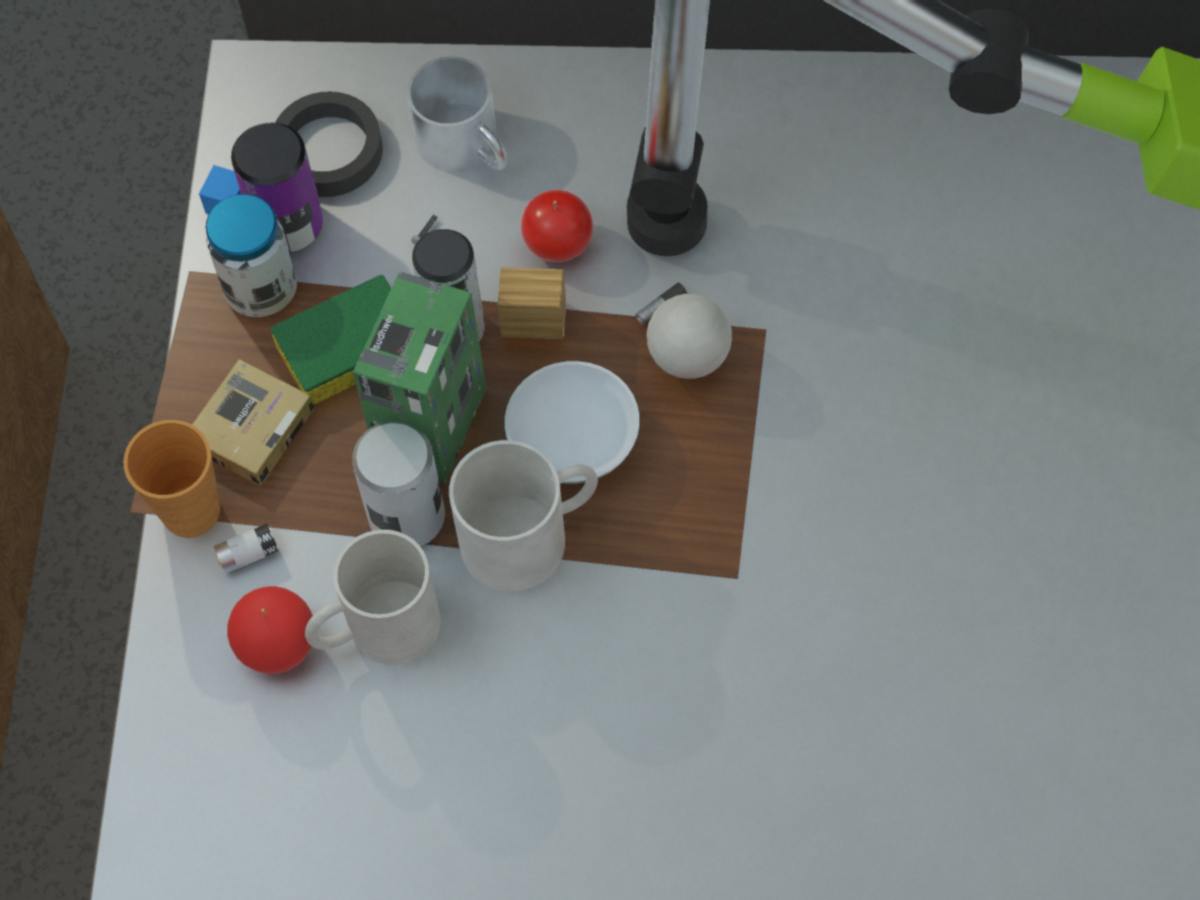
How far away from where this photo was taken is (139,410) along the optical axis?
279.0 centimetres

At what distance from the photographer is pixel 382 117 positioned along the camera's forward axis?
2.177 metres

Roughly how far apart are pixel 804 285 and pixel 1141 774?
1.735 ft

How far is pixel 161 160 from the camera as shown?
294.8cm

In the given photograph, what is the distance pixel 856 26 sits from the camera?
2386 millimetres

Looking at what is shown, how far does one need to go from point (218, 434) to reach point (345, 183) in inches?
11.02

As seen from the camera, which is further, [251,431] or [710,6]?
[710,6]

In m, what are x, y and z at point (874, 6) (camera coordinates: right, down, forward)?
(0.208, -0.336, 1.743)

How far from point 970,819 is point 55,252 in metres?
1.525

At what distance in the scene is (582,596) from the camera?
1.956m

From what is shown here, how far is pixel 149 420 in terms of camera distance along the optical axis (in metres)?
2.784

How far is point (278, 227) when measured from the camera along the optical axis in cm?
201.5

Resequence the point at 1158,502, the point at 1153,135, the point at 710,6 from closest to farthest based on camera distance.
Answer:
the point at 1153,135 < the point at 1158,502 < the point at 710,6

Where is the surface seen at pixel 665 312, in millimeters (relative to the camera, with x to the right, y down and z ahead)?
(57, -119, 1998)

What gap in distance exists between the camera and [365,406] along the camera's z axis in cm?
191.4

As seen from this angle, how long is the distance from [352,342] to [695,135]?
0.353 m

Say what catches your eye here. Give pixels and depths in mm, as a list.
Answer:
- can (280, 179): 2007 mm
- jar (250, 255): 1989 mm

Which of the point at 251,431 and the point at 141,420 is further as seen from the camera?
the point at 141,420
